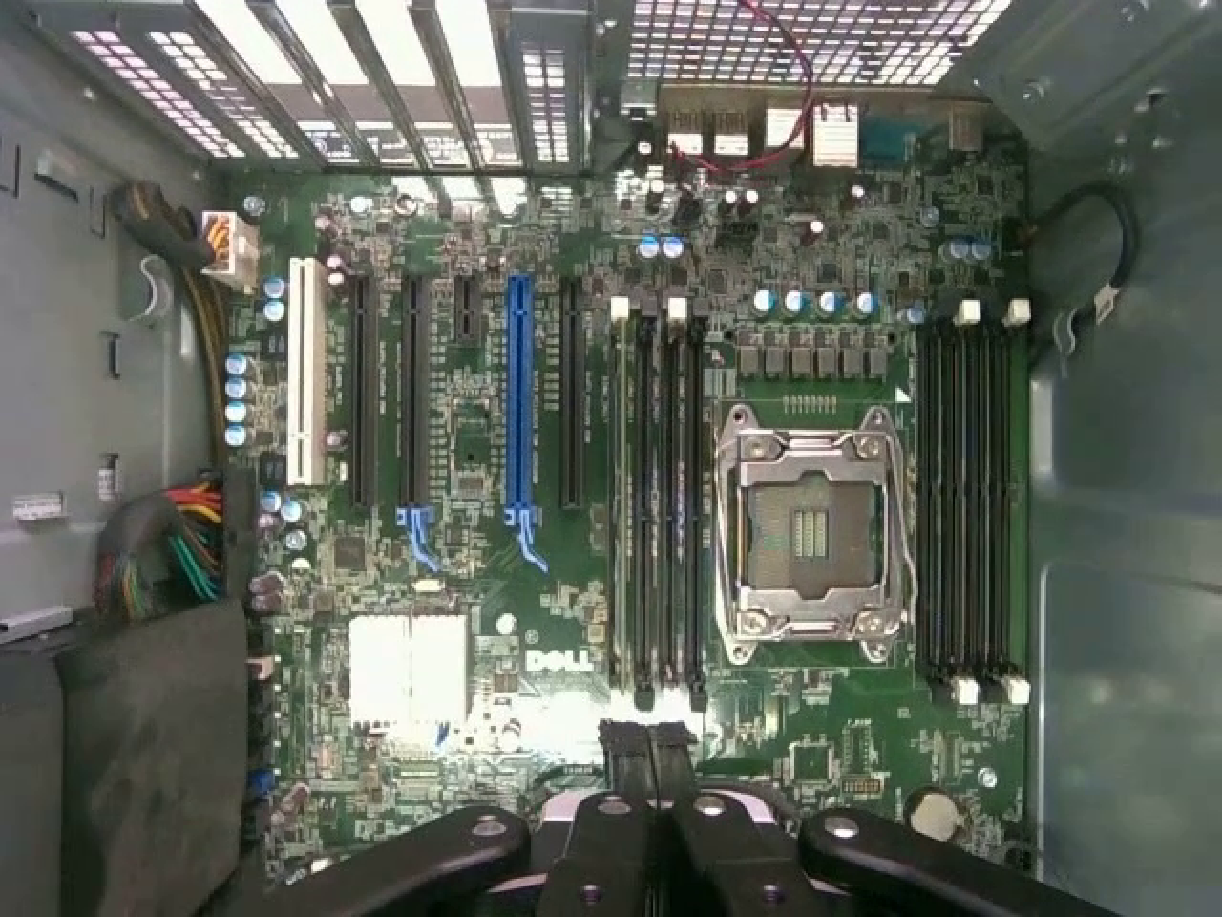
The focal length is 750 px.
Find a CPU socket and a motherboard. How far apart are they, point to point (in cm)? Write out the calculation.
CPU socket: pixel (812, 533), depth ≈ 29.9 cm
Motherboard: pixel (646, 447), depth ≈ 29.9 cm
Gap in the image plane ≈ 7.5 cm
Depth gap = 29.9 - 29.9 = 0.0 cm
Total distance = √(gap in the image plane² + depth gap²) = √(7.5² + 0.0²) = 7.5 cm
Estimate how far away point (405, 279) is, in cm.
29.4
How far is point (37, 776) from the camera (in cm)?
17.5
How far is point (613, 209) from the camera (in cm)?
30.1
